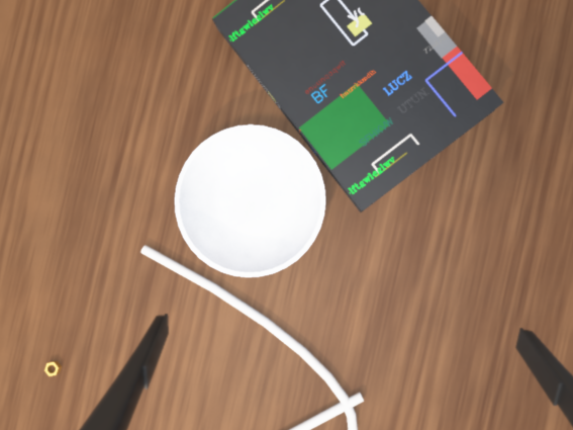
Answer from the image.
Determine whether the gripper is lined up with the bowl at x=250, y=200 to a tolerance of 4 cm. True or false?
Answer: false
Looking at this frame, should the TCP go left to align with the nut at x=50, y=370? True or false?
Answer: true
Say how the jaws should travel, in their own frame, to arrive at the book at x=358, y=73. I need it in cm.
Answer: right by 3.1, up by 4.7, forward by 25.1
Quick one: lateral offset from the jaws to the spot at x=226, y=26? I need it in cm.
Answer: left by 6.3
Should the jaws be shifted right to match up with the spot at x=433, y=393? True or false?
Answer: true
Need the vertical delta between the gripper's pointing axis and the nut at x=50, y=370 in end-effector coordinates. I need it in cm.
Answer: down by 16.7
